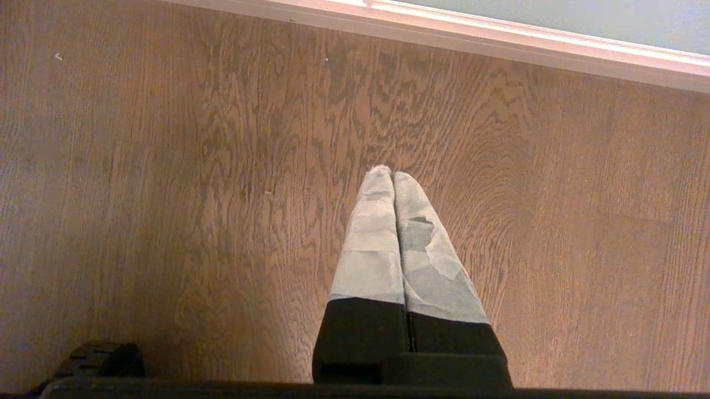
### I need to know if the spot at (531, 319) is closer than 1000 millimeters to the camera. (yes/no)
yes

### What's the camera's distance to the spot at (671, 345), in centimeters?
59.0 centimeters

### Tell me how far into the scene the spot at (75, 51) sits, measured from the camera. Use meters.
0.530 meters

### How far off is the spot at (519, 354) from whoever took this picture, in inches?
22.8 inches

